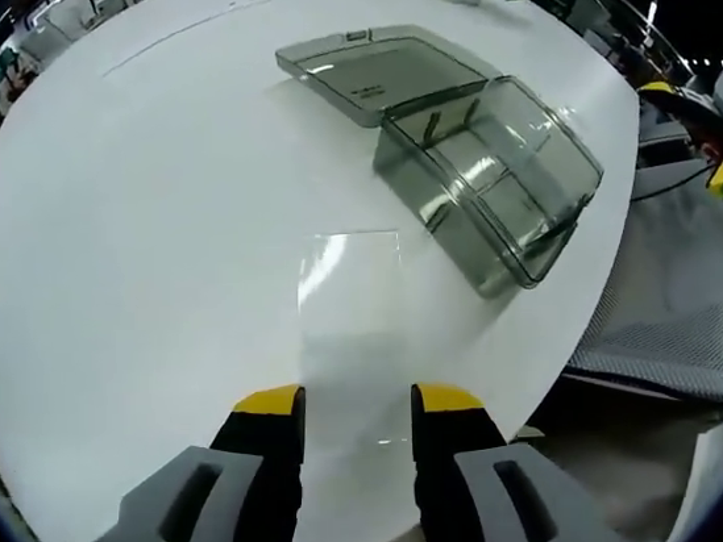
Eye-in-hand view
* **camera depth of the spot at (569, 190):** 18.7 centimetres
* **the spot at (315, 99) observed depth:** 18.5 centimetres
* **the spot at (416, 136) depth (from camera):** 16.6 centimetres
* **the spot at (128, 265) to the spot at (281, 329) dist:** 11.0 centimetres
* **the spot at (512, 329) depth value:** 15.3 centimetres
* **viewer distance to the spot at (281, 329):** 13.5 centimetres
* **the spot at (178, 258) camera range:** 13.5 centimetres
